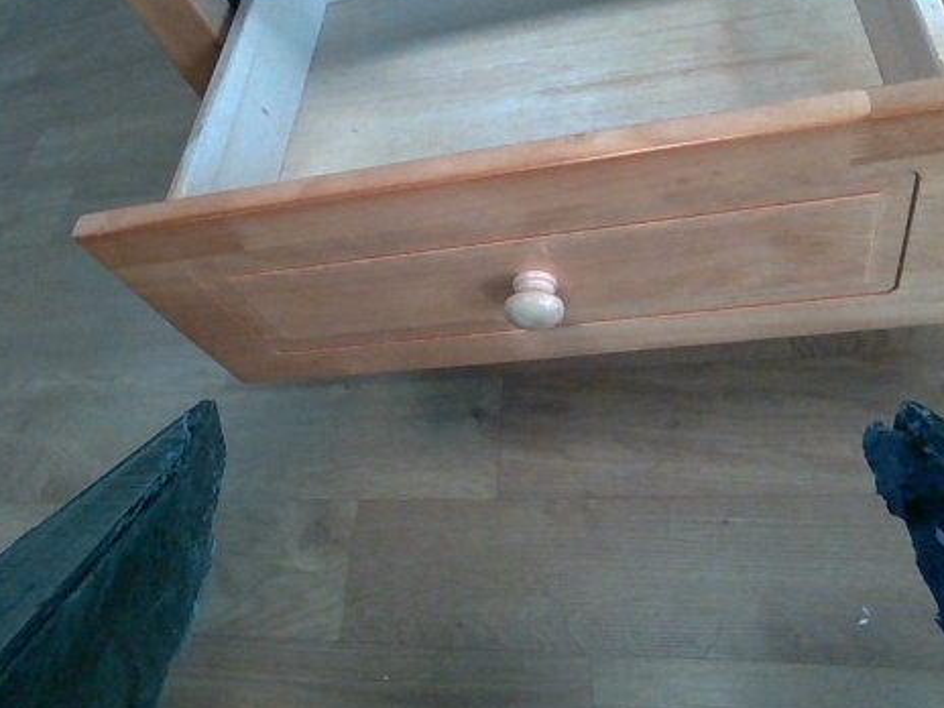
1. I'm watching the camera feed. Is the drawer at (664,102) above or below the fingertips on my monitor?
above
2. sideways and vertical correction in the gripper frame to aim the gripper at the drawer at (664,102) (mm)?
right: 92 and down: 83
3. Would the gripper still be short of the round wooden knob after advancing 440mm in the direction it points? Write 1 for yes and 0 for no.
0
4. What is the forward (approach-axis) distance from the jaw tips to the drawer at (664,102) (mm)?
333
